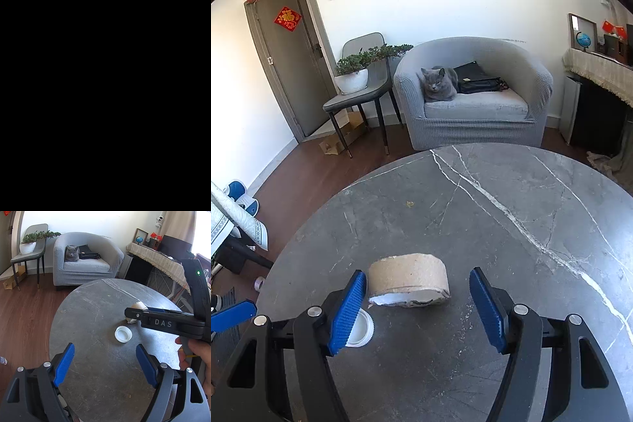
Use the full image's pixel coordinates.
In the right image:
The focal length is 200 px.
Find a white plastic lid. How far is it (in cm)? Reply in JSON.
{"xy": [361, 329], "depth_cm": 12.0}
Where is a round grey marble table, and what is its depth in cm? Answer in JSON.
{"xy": [531, 234], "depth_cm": 14.7}
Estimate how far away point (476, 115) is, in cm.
75.8
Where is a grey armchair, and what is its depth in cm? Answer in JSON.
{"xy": [476, 107], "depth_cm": 73.2}
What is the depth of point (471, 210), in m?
0.174
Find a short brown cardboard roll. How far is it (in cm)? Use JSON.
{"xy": [408, 279], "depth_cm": 9.5}
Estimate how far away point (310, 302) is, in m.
0.143
